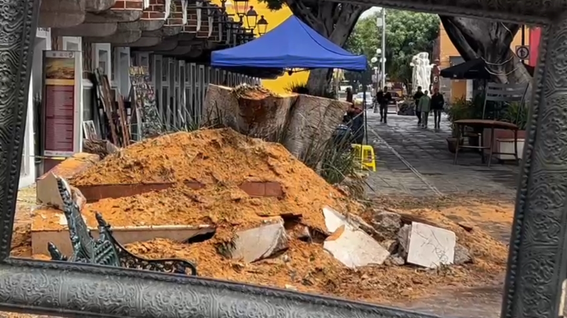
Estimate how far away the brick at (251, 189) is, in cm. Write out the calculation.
Edges: (239, 186), (264, 186)
Physical span ≈ 21.8 cm
Span in pixels = 264 − 239 = 25 px
Focal length ≈ 830 px
Depth = focal length × physical span ÷ span in pixels = 830 × 21.8 ÷ 25 = 723.8 cm
